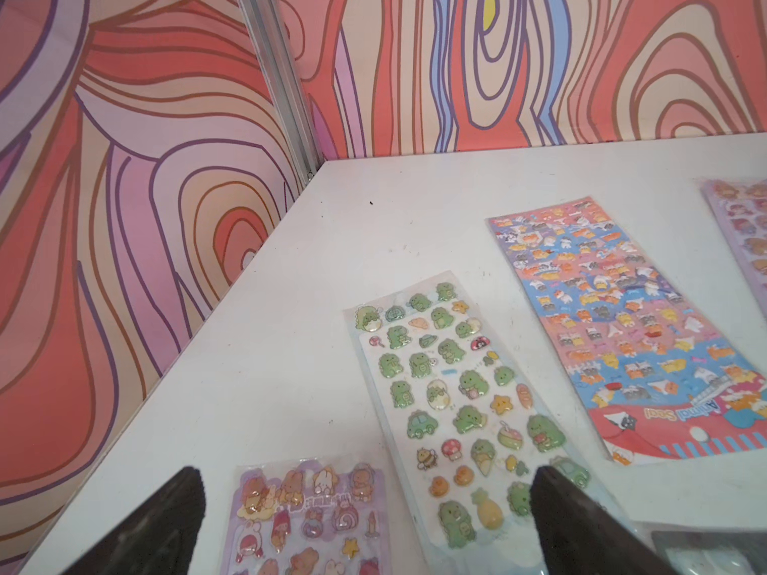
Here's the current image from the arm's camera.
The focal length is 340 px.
The left/right displacement of the pink sticker sheet at (677,398) relative to the tool tip is 0.178 metres right.
The approach depth from the fingertips to the pink sticker sheet at (677,398) is about 0.084 metres.
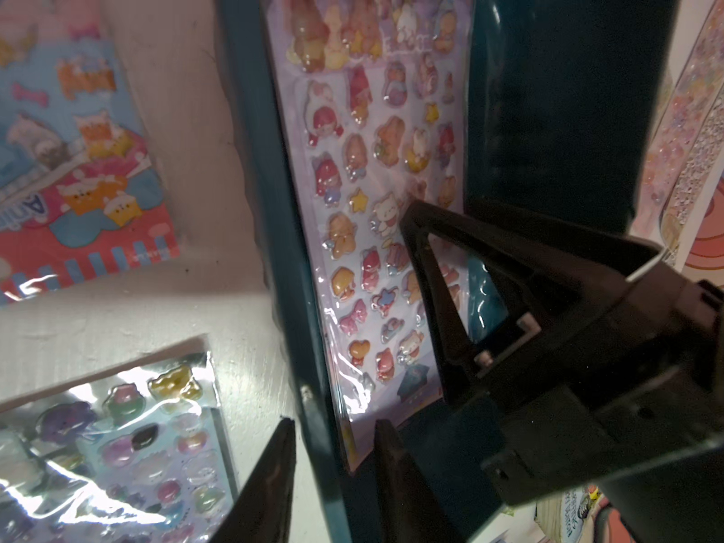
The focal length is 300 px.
The left/right displacement of the cat sticker sheet at (31,208) relative to the tool tip is 0.086 metres left.
The approach depth from the fingertips to the cat sticker sheet at (31,208) is about 0.022 metres.
